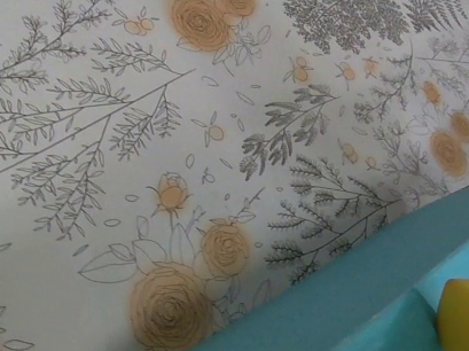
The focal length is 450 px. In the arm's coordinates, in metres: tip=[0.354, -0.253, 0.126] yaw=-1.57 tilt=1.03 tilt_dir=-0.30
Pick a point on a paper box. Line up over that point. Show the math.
Paper box: at (354, 326)
Spot straight below the gripper: (92, 347)
Error right in the picture ≈ 0.032 m
Error up in the picture ≈ -0.003 m
Picture right, in the arm's axes = (cos(yaw), sin(yaw)) = (cos(-1.57), sin(-1.57)) = (0.001, -1.000)
Picture up, in the arm's axes = (-sin(yaw), cos(yaw)) = (1.000, 0.001)
Move = error right · picture right + error up · picture up = 0.032 · (0.001, -1.000) + (-0.003) · (1.000, 0.001) = (-0.003, -0.032) m
Goal = tip + move = (0.354, -0.253) + (-0.003, -0.032) = (0.351, -0.285) m
Length of the move = √((-0.003)² + (-0.032)²) = 0.032 m
Already lined up (within 0.02 m)? 0.032 ≥ 0.02, so no
